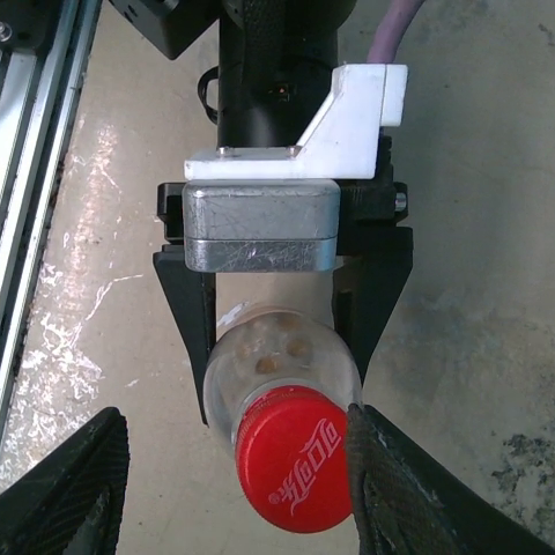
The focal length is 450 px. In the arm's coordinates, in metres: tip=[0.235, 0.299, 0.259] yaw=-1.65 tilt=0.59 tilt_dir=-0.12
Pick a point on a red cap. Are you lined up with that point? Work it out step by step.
Red cap: at (290, 453)
Where the gripper would land: (236, 422)
Gap right in the picture ≈ 0.012 m
Gap up in the picture ≈ -0.007 m
Picture right, in the arm's axes = (cos(yaw), sin(yaw)) = (cos(-1.65), sin(-1.65)) = (-0.079, -0.997)
Picture up, in the arm's axes = (-sin(yaw), cos(yaw)) = (0.997, -0.079)
Move = gap right * picture right + gap up * picture up = 0.012 * (-0.079, -0.997) + (-0.007) * (0.997, -0.079) = (-0.008, -0.011) m
New position = tip + move = (0.235, 0.299) + (-0.008, -0.011) = (0.227, 0.288) m
Distance to move = sqrt((-0.008)^2 + (-0.011)^2) = 0.014 m
Lined up (within 0.02 m)? 0.014 < 0.02, so yes
